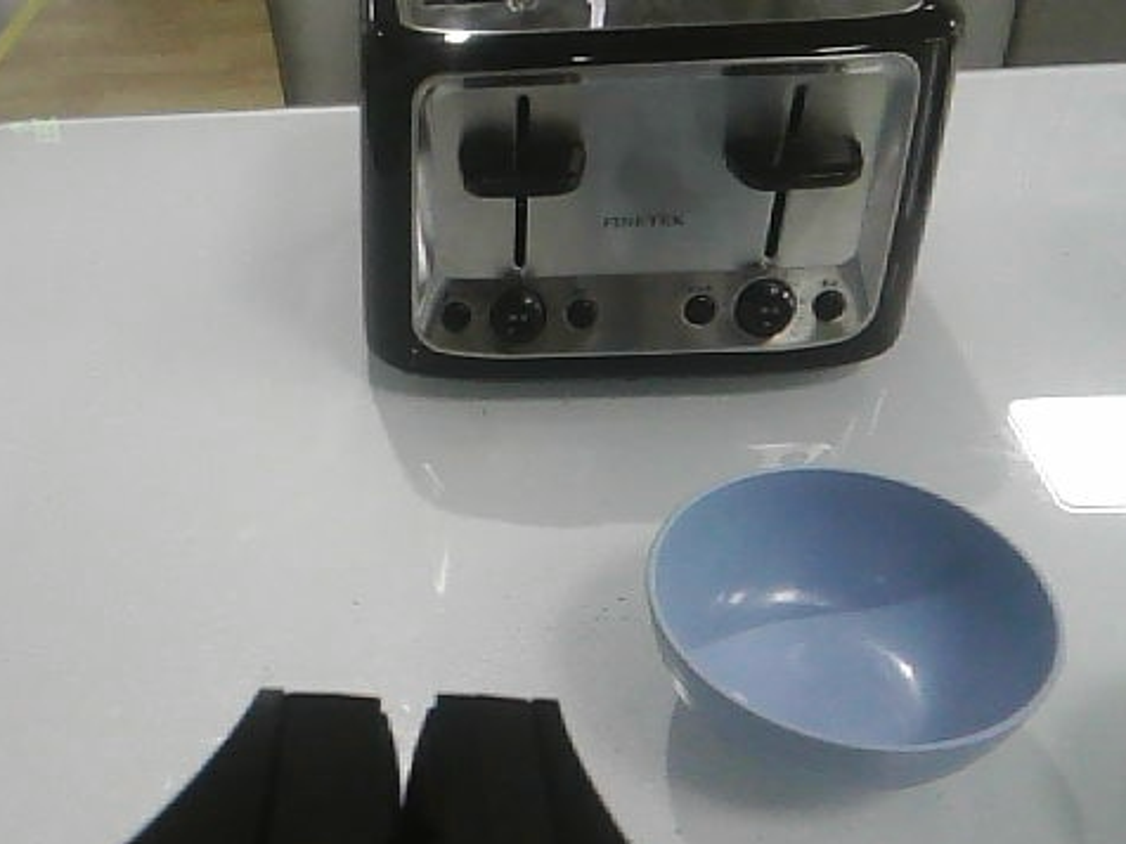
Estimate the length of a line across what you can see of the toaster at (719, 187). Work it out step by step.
True size ~ 25.1 cm
Endpoints: (363, 187), (930, 187)
Size in the image = 930 - 363 = 567 px
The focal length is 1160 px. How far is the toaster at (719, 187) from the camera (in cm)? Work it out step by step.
Depth = focal length * true size / size in the image = 1160 * 25.1 / 567 = 51.4 cm
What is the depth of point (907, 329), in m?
0.61
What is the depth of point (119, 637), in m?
0.48
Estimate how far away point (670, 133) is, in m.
0.50
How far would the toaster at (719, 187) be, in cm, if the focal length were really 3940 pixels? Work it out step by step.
Depth = focal length * true size / size in the image = 3940 * 25.1 / 567 = 174.4 cm
